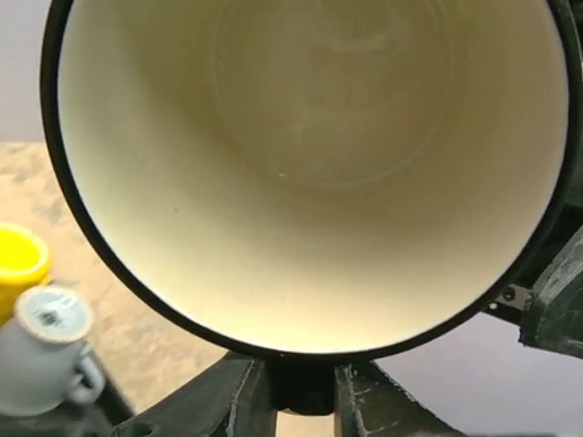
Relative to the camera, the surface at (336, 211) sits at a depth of 13.0 cm.
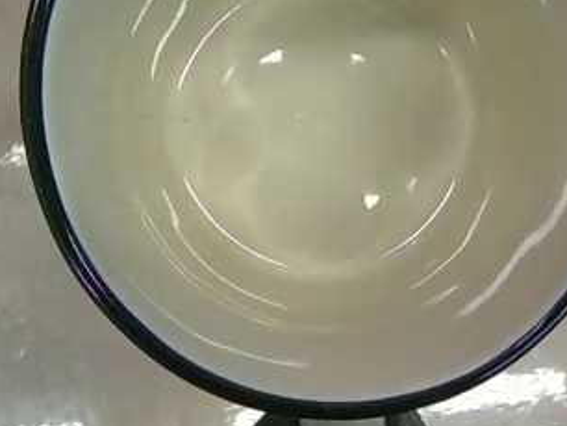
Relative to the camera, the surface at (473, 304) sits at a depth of 11.3 cm.
